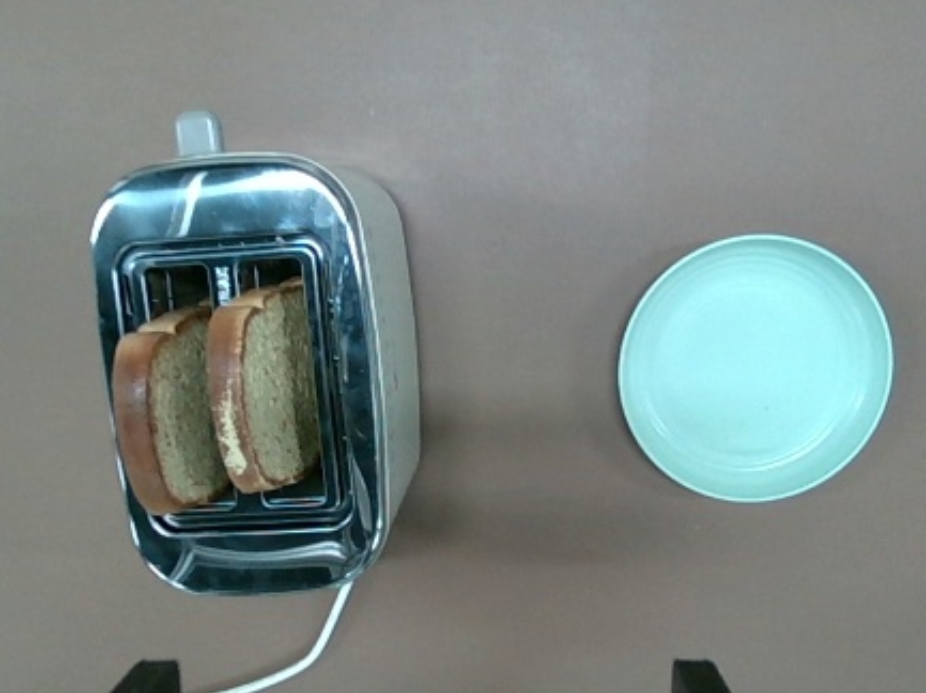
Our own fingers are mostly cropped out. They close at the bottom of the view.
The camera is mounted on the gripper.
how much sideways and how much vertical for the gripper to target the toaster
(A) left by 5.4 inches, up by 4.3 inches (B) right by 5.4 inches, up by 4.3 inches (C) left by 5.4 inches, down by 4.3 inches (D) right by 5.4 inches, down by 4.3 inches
A

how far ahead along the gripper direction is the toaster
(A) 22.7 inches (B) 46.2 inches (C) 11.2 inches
C

